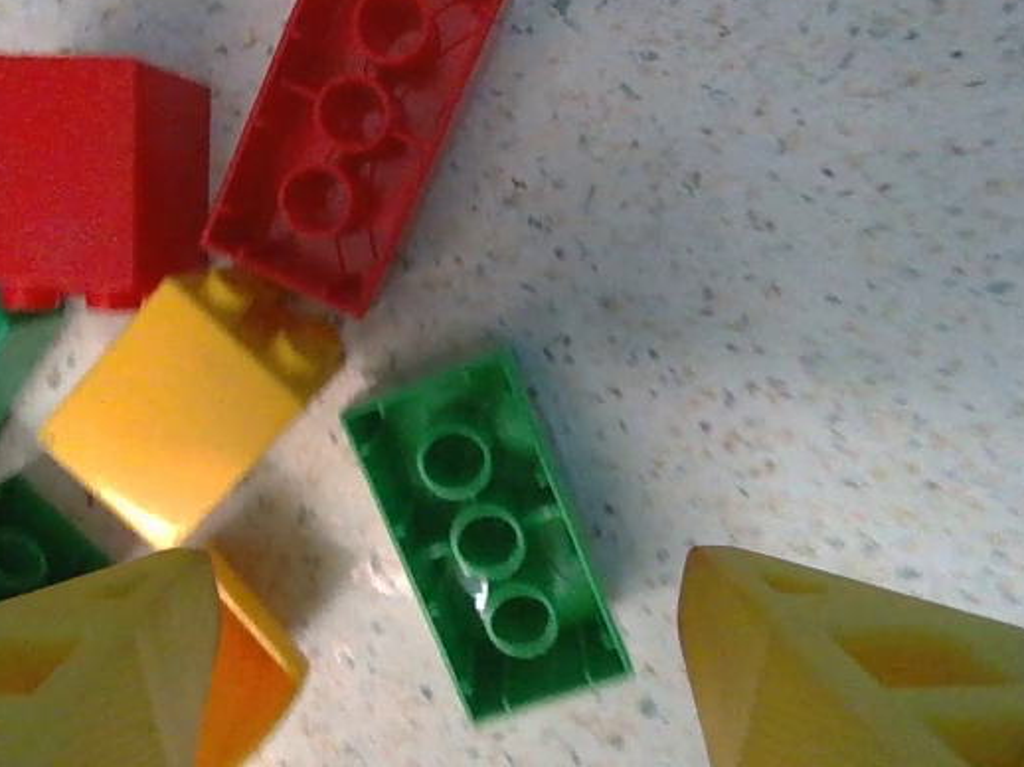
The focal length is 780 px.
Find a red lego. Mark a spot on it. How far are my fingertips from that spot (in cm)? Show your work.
Where the fingertips would meet: pixel (447, 587), depth ≈ 9.3 cm
Red lego: pixel (358, 105), depth ≈ 13.8 cm
Ahead = object depth − fingertip depth = 13.8 − 9.3 = 4.5 cm
Right of the fingertips ≈ -1.5 cm
Down from the fingertips ≈ -6.9 cm
Total distance = √(ahead² + right² + down²) = √(4.5² + (-1.5)² + (-6.9)²) = 8.4 cm
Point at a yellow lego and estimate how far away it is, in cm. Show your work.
Location: (186, 400)
Edges: (124, 331), (266, 454)
Span in pixels = √((266 − 124)² + (454 − 331)²) = 188 px
Real span ≈ 3.1 cm
Depth = focal length × real span / span in pixels = 780 × 3.1 / 188 = 12.9 cm
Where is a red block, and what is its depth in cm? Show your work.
Location: (80, 174)
Edges: (84, 56), (84, 295)
Span in pixels = 295 − 56 = 239 px
Real span ≈ 3.9 cm
Depth = focal length × real span / span in pixels = 780 × 3.9 / 239 = 12.7 cm
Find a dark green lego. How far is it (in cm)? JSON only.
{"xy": [487, 532], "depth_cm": 14.3}
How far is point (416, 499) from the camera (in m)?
0.147
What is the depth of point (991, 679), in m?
0.062
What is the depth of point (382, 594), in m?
0.164
